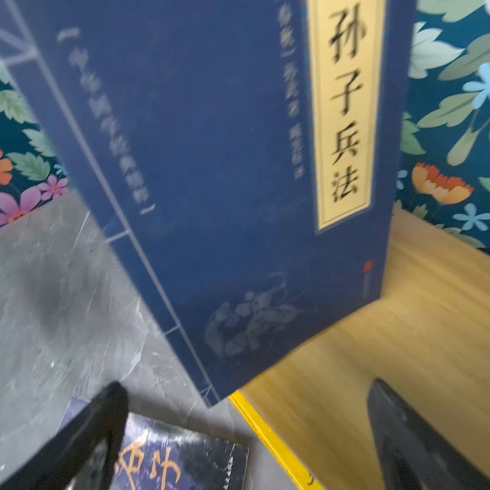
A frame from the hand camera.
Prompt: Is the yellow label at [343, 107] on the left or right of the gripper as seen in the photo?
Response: right

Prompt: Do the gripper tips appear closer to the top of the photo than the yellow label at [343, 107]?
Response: no

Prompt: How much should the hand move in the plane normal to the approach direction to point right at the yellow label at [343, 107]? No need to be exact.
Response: right 2 inches, up 3 inches

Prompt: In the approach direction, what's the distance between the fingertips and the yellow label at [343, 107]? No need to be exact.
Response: 2 inches

